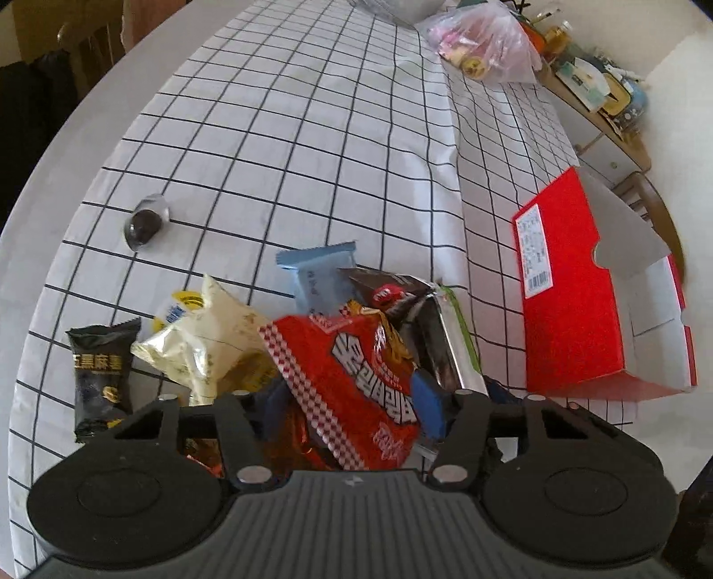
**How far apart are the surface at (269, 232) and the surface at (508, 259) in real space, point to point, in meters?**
Approximately 0.244 meters.

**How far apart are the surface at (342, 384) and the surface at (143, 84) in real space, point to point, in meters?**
Approximately 0.380 meters.

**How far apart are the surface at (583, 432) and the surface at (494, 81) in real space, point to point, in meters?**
Approximately 0.639 meters.

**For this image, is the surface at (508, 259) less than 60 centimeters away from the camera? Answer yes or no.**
Yes.

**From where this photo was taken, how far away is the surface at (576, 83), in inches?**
Approximately 26.2 inches.

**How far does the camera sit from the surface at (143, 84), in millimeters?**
Approximately 262 millimeters.

